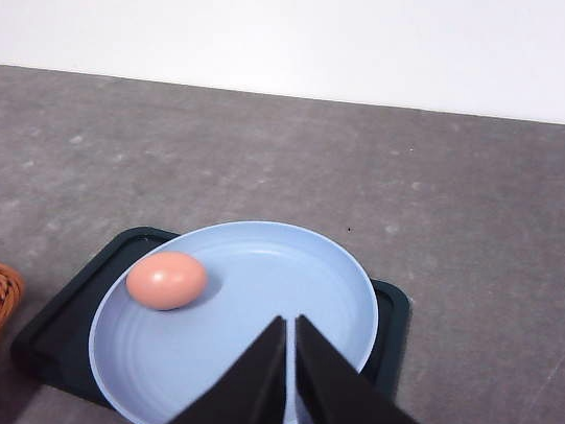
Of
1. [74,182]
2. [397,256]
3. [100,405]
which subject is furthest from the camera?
[74,182]

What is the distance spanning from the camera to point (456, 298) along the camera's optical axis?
0.383 m

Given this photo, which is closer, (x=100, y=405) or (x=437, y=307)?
(x=100, y=405)

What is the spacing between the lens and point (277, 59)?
0.695 m

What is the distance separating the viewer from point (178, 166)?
0.558m

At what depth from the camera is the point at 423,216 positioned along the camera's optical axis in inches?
18.56

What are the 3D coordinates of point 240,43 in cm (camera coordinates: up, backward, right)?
(24.8, -69.8, -6.1)

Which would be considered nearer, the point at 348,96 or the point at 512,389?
the point at 512,389

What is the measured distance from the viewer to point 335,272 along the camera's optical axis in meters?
0.376

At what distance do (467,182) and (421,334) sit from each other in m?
0.231

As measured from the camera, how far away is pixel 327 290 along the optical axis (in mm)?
371

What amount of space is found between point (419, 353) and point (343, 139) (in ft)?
1.080

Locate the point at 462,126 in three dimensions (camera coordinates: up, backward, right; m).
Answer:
(0.113, -0.627, 0.238)

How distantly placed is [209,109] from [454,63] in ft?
1.124

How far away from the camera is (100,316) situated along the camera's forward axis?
33.6cm

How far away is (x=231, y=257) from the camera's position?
40.7 cm

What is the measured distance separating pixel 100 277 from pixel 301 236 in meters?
0.173

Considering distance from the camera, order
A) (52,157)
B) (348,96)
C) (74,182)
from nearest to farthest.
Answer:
1. (74,182)
2. (52,157)
3. (348,96)

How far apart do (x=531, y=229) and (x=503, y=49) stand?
0.272 meters

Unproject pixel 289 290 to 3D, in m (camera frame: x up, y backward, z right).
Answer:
(-0.063, -0.378, 0.006)

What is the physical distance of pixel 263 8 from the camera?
25.99 inches

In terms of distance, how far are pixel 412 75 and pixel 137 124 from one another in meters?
0.382
